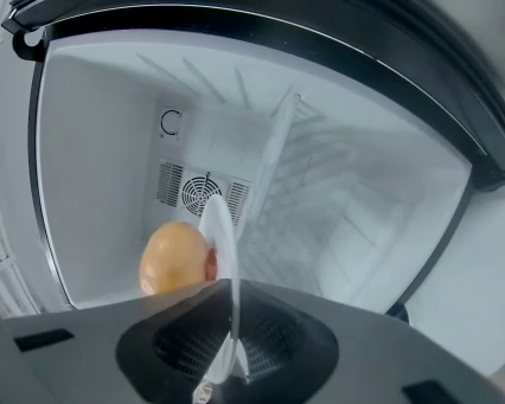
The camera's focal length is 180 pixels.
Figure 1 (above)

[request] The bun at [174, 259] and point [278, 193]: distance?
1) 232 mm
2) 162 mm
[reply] 1
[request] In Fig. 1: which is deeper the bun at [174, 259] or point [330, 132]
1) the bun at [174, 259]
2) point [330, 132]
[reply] 2
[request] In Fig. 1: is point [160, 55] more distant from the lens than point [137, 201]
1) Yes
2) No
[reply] 2
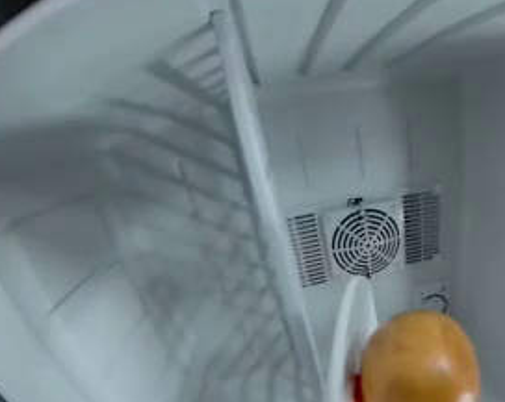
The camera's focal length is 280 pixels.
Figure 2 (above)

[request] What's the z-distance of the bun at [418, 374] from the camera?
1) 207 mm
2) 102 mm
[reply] 2
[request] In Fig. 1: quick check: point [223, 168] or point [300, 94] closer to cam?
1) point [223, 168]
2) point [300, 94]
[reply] 2
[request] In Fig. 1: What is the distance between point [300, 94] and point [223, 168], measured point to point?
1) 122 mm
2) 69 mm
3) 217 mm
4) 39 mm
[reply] 3
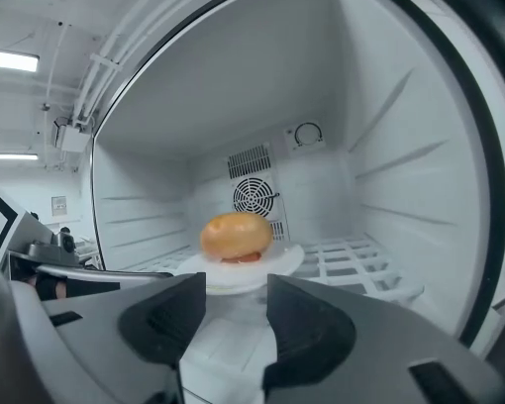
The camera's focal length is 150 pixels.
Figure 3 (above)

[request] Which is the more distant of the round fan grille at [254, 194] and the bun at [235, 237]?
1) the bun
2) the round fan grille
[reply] 2
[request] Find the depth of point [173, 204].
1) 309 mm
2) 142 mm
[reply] 1
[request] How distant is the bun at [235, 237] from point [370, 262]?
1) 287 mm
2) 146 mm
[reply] 2
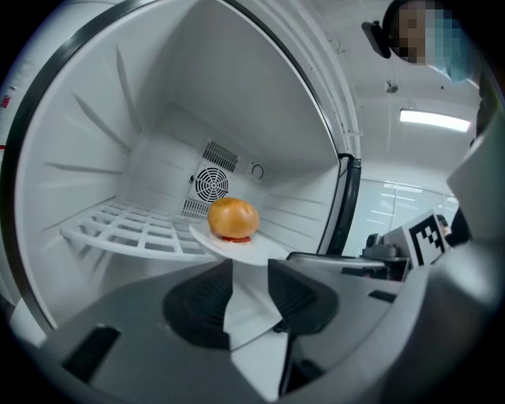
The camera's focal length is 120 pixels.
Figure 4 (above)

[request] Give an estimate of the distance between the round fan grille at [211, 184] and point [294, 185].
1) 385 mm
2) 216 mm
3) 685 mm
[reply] 2
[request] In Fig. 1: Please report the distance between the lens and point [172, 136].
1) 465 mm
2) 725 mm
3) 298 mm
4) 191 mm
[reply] 3
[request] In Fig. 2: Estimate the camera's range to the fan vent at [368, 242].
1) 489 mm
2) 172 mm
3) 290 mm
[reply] 3
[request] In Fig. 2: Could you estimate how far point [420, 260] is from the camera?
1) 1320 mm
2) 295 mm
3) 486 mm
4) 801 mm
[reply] 2
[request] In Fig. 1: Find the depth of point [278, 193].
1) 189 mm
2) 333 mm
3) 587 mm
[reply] 2
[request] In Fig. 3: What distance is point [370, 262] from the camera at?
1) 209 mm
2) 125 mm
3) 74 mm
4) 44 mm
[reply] 2
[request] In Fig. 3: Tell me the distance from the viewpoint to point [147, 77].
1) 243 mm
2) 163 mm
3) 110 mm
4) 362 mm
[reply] 3
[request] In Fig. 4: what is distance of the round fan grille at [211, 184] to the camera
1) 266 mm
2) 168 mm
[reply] 1
